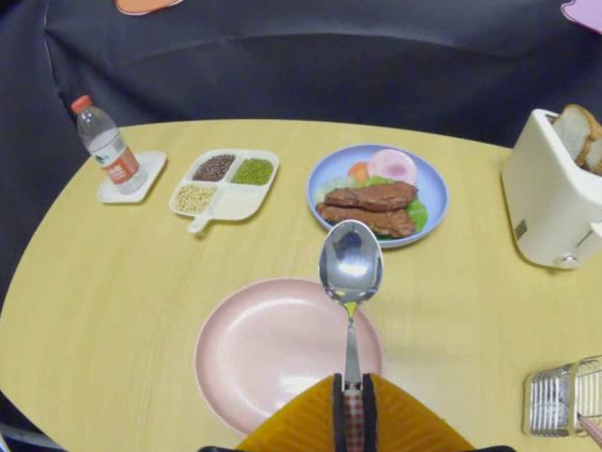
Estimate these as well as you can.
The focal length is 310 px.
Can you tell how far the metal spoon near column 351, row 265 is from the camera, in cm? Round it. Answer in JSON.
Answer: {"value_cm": 16}
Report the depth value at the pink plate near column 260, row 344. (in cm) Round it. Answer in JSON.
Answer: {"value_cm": 31}
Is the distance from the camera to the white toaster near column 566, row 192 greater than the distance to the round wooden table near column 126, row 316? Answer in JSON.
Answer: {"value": false}
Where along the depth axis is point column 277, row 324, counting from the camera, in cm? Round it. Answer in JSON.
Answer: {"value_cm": 33}
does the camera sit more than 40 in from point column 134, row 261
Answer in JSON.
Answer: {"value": false}
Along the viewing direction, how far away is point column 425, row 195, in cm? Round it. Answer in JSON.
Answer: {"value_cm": 44}
